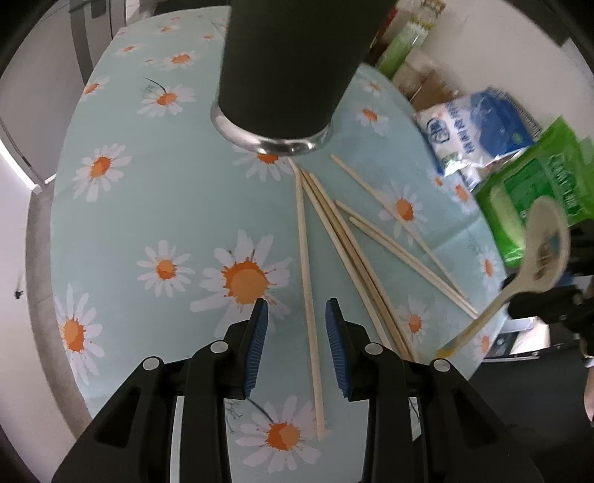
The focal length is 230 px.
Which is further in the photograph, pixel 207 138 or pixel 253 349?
pixel 207 138

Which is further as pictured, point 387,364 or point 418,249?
point 418,249

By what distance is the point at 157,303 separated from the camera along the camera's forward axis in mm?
118

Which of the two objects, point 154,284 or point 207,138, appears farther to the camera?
point 207,138

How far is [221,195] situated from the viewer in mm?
151

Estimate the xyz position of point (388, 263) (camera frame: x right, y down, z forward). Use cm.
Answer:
(7.1, 1.2, 17.1)

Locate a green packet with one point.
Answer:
(534, 189)

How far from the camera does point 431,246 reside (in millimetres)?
193

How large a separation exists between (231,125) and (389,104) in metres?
0.237

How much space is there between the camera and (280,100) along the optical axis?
0.134m

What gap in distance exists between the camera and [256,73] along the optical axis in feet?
0.375

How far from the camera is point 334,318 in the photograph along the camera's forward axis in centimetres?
9.9

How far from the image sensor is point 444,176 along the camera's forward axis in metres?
0.242

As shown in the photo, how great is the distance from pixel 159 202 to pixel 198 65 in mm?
204

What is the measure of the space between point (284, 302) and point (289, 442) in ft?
0.319

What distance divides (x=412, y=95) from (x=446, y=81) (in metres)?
0.069

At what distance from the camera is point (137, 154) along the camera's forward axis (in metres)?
0.142

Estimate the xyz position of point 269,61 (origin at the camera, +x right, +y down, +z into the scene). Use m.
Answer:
(-0.018, -0.114, 0.105)
